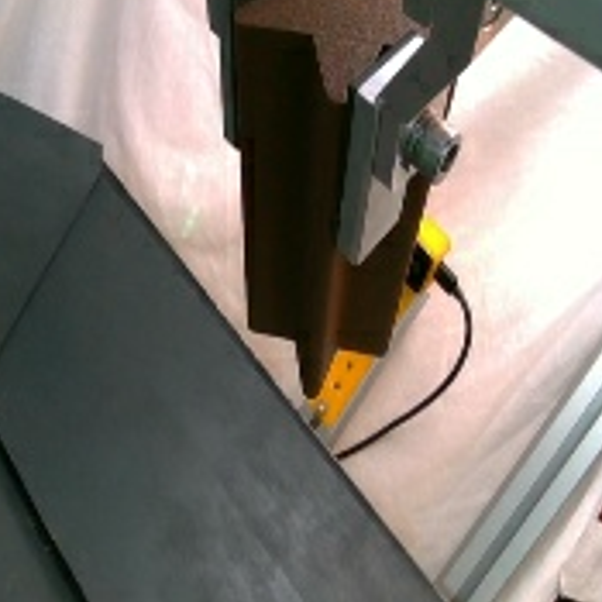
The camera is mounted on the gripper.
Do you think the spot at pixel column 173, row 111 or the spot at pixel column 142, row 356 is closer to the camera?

The spot at pixel column 142, row 356.

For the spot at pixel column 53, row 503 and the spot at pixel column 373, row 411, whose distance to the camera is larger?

The spot at pixel column 373, row 411.

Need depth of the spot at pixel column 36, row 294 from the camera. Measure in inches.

Around 19.5 in.

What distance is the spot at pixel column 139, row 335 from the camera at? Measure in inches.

Around 19.4 in.

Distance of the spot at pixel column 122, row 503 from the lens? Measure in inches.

Around 16.6 in.

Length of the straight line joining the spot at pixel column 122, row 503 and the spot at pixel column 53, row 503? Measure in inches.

Around 2.1 in.

